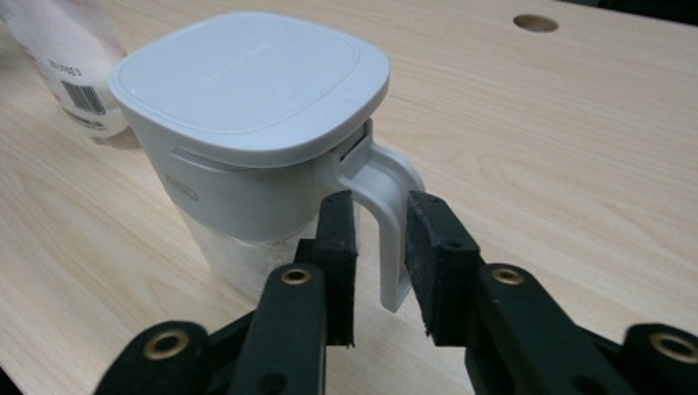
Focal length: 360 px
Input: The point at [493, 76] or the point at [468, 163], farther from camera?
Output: point at [493, 76]
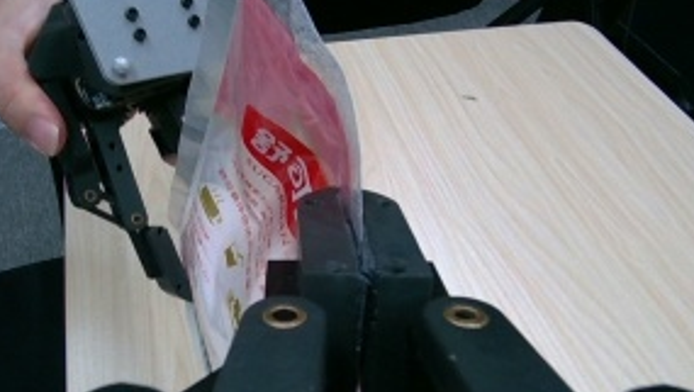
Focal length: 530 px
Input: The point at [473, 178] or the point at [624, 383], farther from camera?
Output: point at [473, 178]
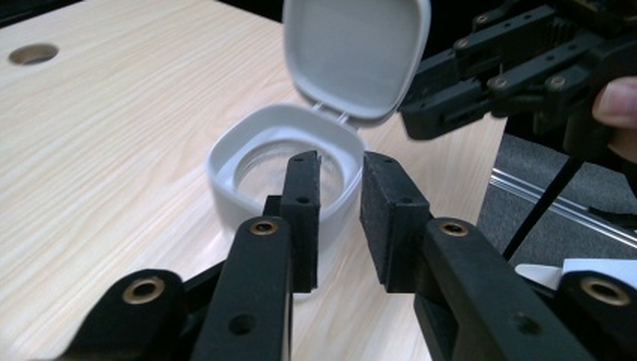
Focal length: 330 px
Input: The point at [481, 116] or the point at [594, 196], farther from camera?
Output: point at [594, 196]
